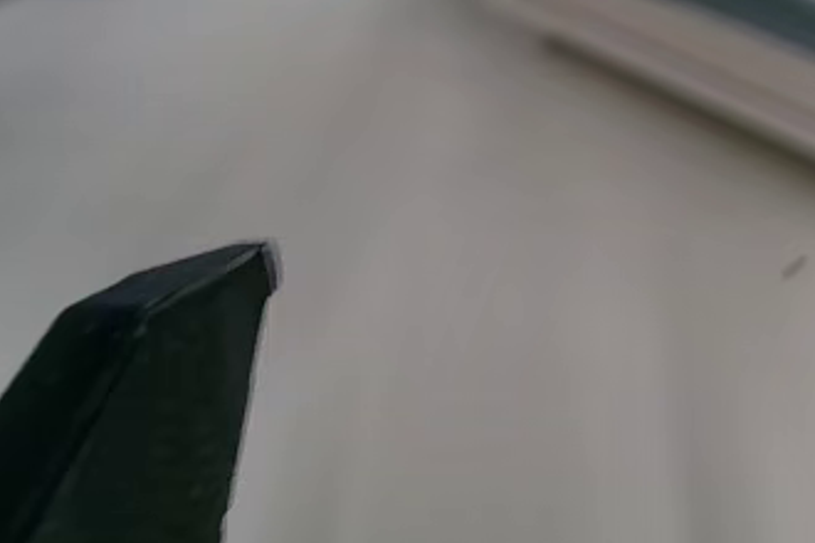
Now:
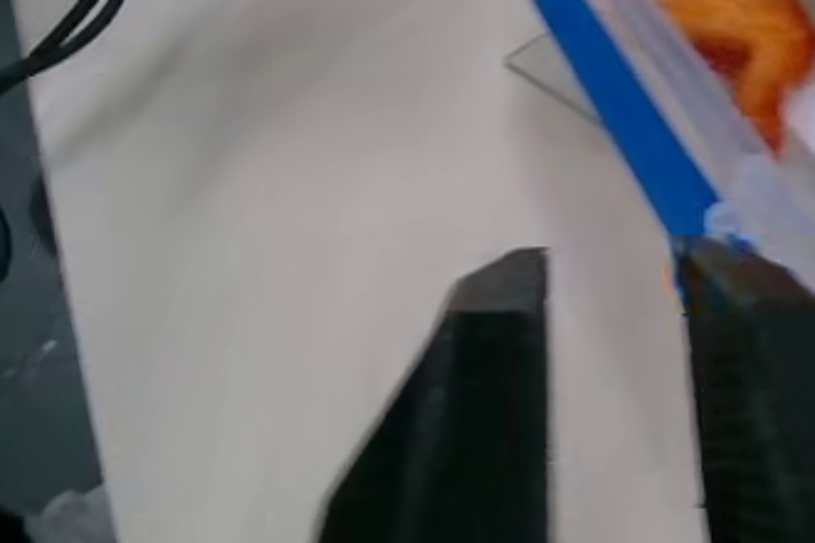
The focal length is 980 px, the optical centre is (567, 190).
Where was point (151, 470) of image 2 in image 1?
out of view
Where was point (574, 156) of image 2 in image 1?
hidden
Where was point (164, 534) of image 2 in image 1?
out of view
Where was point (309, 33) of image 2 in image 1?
out of view
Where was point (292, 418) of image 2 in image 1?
out of view
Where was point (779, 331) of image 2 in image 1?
on the gripper
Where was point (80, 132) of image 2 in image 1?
out of view
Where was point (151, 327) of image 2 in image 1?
out of view
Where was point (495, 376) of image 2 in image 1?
on the gripper
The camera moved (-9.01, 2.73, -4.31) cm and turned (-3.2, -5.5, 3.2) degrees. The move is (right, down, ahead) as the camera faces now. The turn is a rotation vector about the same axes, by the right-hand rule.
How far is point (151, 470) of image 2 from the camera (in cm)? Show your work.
Match in image 1: out of view, so can't triangulate
Estimated depth ≈ 27.5 cm
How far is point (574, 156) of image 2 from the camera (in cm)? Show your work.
Match in image 1: hidden, so can't triangulate
Estimated depth ≈ 32.6 cm
